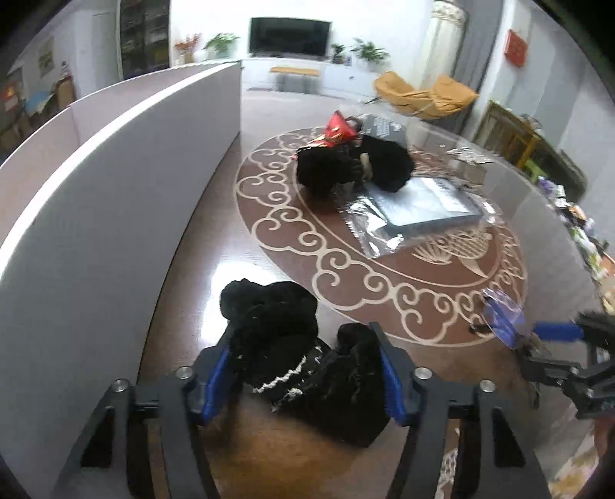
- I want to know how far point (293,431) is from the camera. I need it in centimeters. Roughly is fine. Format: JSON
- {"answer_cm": 10}
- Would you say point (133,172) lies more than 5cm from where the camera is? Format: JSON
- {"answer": true}
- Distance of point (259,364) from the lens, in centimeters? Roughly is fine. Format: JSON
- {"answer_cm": 10}
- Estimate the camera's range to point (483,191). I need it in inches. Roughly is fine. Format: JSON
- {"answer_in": 11}
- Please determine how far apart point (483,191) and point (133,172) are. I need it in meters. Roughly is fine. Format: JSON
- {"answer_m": 0.44}
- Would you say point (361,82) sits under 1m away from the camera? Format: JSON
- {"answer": false}
